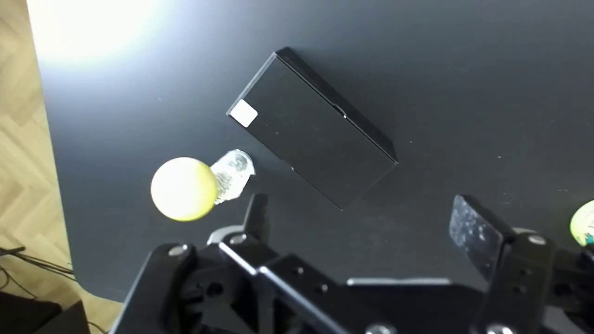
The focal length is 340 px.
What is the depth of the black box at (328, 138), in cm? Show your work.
True size ≈ 20.0 cm
Edges: (253, 77), (378, 180)
Apparent size = √((378 − 253)² + (180 − 77)²) = 162 px
Distance = focal length × true size / apparent size = 340 × 20.0 / 162 = 42.0 cm
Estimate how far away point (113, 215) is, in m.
0.634
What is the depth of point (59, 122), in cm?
56.9
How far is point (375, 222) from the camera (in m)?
0.550
